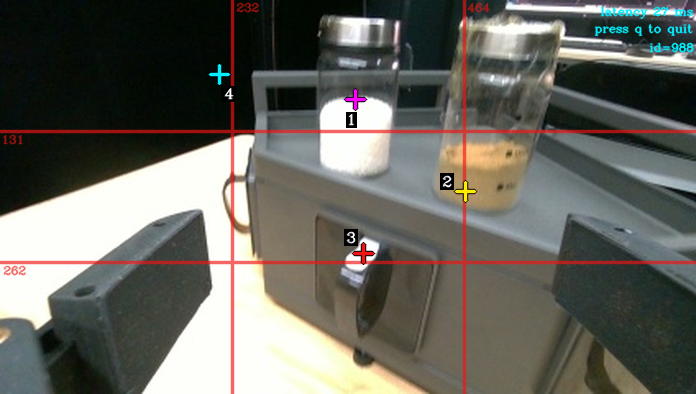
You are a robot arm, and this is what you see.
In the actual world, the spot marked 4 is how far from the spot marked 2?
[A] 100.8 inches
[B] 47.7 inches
B
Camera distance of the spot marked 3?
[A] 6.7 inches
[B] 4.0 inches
A
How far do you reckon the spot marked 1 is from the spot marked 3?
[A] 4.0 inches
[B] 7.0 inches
A
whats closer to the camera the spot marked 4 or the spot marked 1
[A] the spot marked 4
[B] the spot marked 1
B
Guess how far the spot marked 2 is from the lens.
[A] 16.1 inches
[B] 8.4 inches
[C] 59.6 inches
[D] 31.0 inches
B
